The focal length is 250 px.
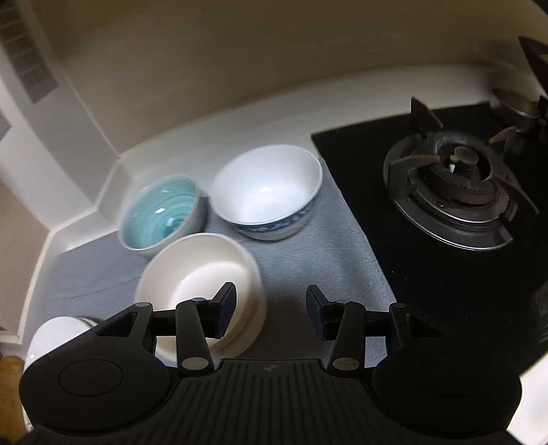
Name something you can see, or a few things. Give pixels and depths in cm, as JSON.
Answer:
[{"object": "stove burner", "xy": [452, 178], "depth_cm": 21.5}, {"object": "grey mat", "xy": [308, 260], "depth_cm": 25.5}, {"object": "cream bowl", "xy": [202, 274], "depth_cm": 27.6}, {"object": "teal bowl", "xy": [161, 212], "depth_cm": 33.7}]

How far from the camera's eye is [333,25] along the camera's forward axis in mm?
324

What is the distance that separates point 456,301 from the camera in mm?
180

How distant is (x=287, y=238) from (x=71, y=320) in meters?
0.295

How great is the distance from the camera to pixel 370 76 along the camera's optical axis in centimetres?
38.8

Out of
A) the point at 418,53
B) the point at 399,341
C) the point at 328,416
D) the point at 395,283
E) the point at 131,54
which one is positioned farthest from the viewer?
the point at 418,53

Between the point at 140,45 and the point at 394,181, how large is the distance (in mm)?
432

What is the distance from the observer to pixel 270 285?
0.252 metres

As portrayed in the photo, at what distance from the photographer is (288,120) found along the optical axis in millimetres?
440

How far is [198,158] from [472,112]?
53.0cm

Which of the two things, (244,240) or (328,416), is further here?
(244,240)

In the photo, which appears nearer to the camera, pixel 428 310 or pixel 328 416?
pixel 328 416

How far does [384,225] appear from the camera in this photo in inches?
9.96

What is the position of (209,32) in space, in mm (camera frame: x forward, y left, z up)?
(316, 94, 315)

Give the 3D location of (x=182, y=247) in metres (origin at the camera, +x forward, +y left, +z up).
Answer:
(0.252, 0.087, -0.020)

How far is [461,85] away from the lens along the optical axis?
370 mm

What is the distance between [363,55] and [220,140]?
12.47 inches

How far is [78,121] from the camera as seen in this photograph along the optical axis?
13.54 inches
